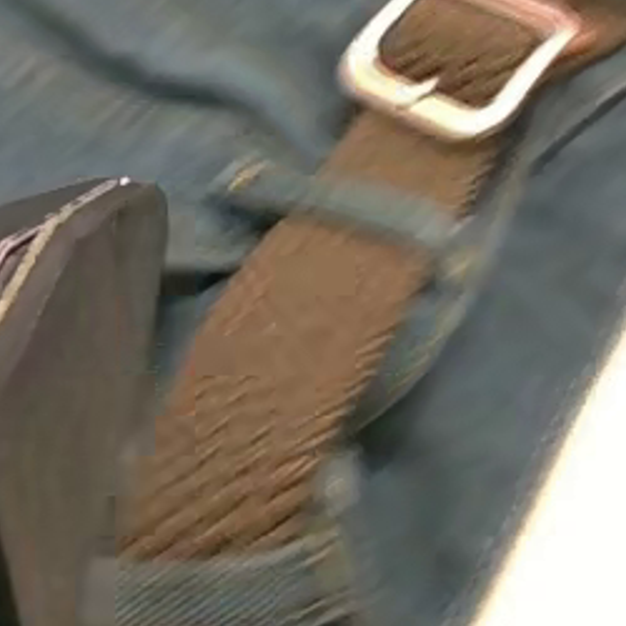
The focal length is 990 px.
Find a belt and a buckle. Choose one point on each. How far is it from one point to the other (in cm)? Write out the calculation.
Belt: at (454, 56), depth ≈ 24.6 cm
Buckle: at (371, 81), depth ≈ 23.7 cm
Difference across the image ≈ 2.1 cm
Depth difference = 24.6 - 23.7 = 0.9 cm
Distance = √(difference across the image² + depth difference²) = √(2.1² + 0.9²) = 2.3 cm
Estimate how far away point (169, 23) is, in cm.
25.8
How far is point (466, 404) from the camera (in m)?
0.203
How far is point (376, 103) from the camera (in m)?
0.235
